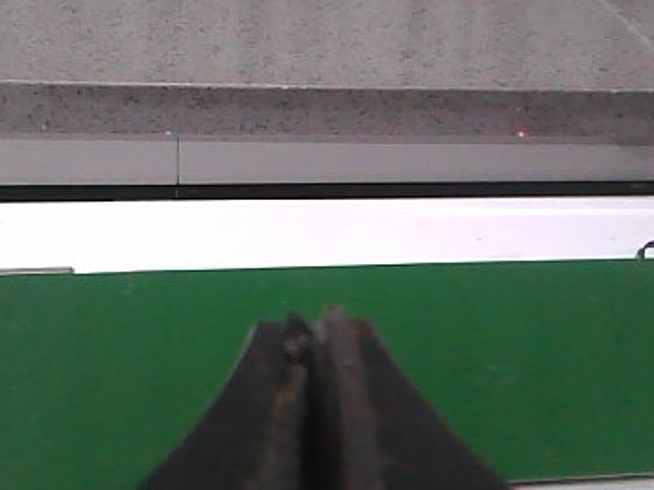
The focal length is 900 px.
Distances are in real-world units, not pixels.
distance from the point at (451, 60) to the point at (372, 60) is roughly 6.2 centimeters
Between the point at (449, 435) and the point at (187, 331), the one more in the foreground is the point at (449, 435).
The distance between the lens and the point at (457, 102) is 64.5 centimeters.
